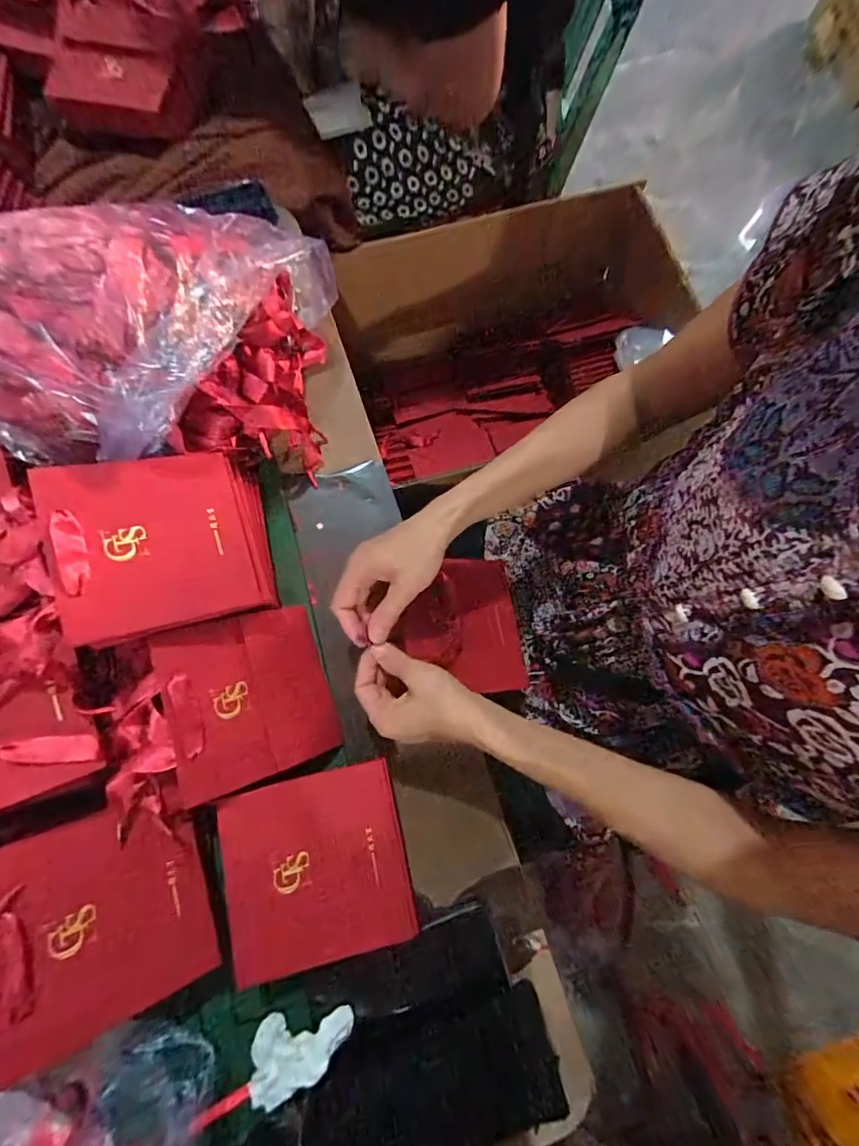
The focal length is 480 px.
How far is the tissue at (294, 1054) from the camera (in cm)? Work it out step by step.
Endpoints: (272, 1012), (272, 1111)
Actual size: about 8.0 cm
Size in the image = 1111 - 1012 = 99 px
Distance from the camera = focal length * actual size / size in the image = 480 * 8.0 / 99 = 38.8 cm
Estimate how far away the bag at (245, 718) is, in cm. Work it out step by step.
Endpoints: (218, 620), (261, 782)
Actual size: about 14.8 cm
Size in the image = sqrt((261 - 218)^2 + (782 - 620)^2) = 168 px
Distance from the camera = focal length * actual size / size in the image = 480 * 14.8 / 168 = 42.3 cm
